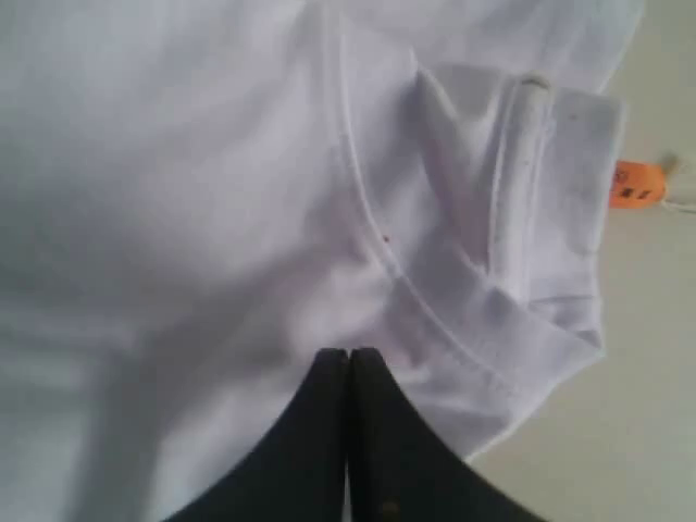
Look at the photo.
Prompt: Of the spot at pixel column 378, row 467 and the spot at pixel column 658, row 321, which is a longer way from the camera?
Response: The spot at pixel column 658, row 321

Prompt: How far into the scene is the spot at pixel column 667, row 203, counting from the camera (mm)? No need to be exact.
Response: 153 millimetres

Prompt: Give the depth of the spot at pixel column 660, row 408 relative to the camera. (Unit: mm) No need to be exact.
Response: 154 millimetres

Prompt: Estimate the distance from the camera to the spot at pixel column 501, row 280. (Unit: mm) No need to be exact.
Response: 162 millimetres

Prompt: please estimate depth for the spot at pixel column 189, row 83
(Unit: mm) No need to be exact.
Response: 157 millimetres

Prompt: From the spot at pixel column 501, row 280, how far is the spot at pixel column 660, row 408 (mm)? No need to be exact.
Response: 56 millimetres

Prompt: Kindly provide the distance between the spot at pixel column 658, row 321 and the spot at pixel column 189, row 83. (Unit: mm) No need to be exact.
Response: 151 millimetres

